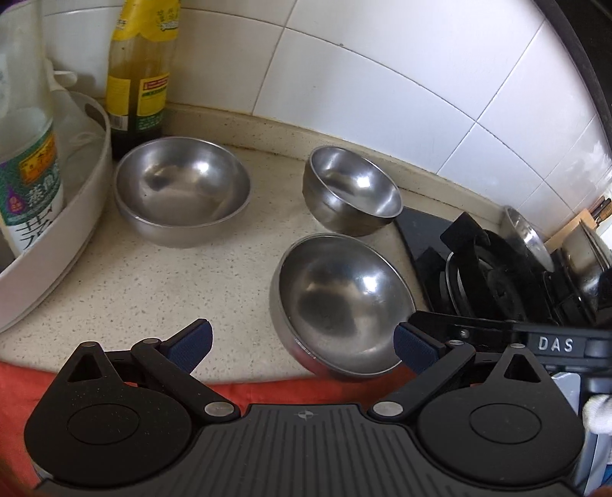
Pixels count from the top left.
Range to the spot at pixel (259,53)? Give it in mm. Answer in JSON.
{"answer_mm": 266}

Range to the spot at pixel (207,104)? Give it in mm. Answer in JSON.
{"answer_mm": 306}

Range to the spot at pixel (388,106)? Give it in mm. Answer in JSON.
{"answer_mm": 346}

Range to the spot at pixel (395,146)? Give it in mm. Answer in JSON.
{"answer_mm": 403}

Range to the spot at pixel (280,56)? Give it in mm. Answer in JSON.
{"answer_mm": 273}

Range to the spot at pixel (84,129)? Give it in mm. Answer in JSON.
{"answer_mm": 178}

